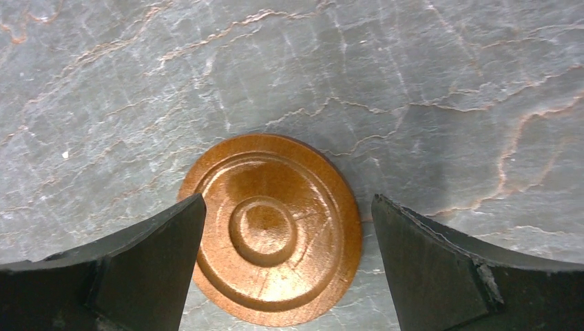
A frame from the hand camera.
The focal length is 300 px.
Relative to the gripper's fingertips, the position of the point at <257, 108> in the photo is higher.
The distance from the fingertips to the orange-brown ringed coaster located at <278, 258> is 4.0 cm.
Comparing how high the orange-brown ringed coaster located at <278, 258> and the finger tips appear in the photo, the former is lower.
